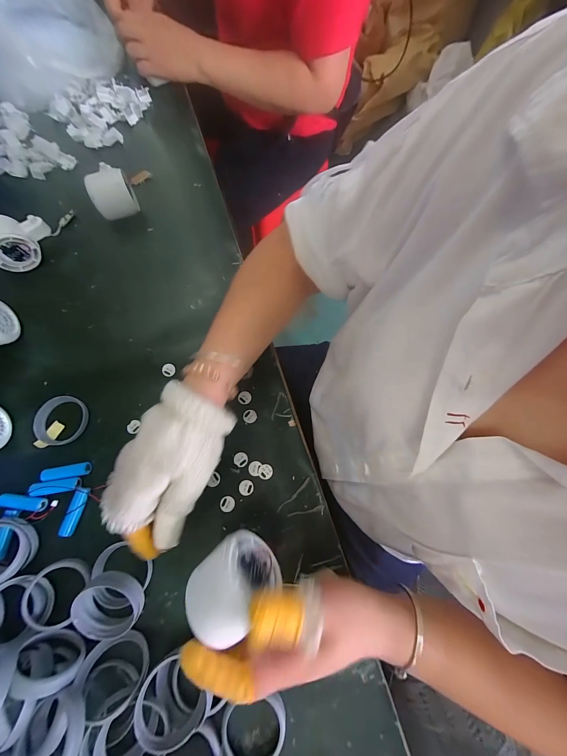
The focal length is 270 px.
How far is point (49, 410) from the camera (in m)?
0.335
